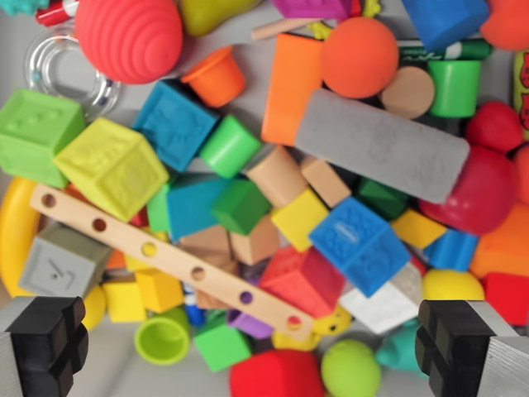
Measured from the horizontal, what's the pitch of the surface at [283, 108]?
Approx. 3°.
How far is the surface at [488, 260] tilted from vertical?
Approx. 63°.
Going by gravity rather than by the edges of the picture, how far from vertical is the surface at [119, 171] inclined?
Approx. 31°.
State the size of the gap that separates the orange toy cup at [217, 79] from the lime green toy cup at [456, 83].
Approx. 15.3 cm.
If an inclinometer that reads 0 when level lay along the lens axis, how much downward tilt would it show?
Approx. 74°.
